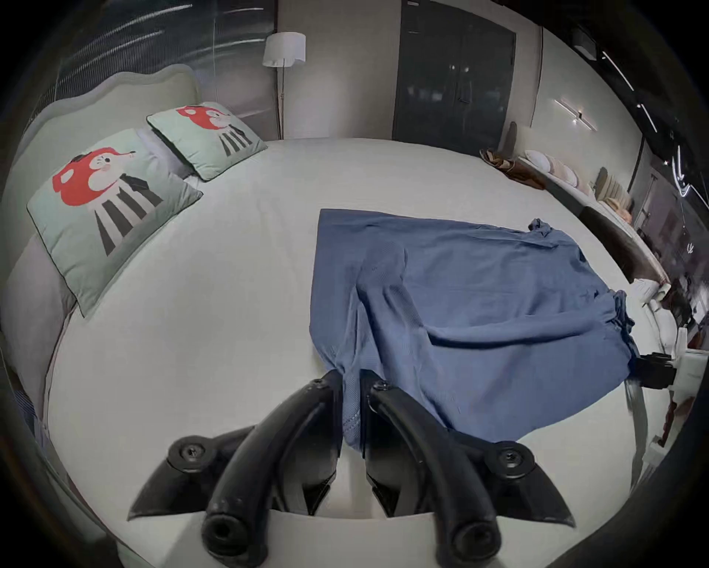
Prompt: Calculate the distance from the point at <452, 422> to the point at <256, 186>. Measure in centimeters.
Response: 57.3 cm

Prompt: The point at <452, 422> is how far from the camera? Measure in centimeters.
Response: 13.1 cm

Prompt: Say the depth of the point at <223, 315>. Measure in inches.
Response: 8.0 in

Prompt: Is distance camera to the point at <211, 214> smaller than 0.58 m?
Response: yep

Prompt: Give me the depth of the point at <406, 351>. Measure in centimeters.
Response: 17.1 cm

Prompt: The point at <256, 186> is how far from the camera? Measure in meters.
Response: 0.450 m

